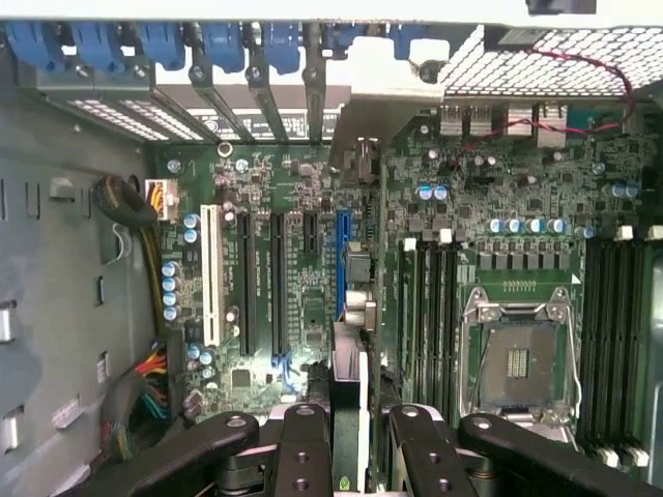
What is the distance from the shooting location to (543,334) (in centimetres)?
26.8

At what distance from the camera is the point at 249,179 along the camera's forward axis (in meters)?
0.257

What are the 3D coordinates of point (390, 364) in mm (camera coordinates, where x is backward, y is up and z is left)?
(-267, -73, -39)

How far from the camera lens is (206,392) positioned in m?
0.266

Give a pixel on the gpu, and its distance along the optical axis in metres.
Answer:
(351, 383), 0.125 metres

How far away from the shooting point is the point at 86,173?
190 mm

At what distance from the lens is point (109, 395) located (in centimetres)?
20.1

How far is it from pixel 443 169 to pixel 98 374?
225 mm

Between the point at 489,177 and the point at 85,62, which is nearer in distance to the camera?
the point at 85,62

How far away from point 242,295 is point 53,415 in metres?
0.119

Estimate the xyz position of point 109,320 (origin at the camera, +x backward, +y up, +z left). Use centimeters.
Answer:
(-21.0, -3.5, 11.5)

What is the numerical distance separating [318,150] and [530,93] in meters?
0.124

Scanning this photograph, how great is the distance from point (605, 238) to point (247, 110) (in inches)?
8.94

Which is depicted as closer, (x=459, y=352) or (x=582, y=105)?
(x=582, y=105)

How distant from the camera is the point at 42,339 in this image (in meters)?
0.159

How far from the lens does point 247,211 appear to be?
0.843ft

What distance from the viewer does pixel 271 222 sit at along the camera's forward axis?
9.79 inches

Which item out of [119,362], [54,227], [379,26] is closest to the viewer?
[379,26]
